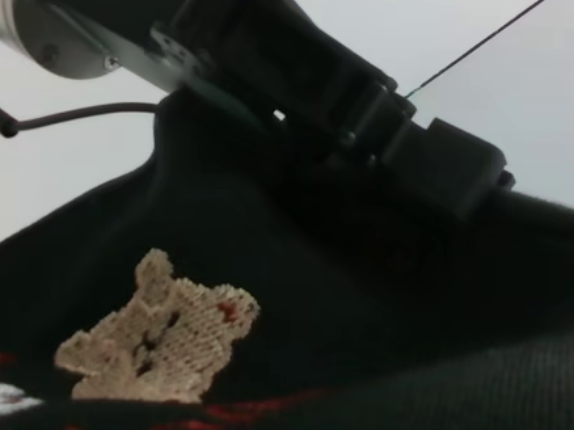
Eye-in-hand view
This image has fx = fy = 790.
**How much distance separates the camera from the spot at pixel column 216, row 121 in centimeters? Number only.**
19.4

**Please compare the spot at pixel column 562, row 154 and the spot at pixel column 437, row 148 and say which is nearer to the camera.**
spot at pixel column 437, row 148

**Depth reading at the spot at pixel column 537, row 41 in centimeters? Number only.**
85.7

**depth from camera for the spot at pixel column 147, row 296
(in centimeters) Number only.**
16.6

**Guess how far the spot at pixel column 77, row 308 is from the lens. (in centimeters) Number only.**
16.8

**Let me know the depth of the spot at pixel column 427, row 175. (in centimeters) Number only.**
16.1

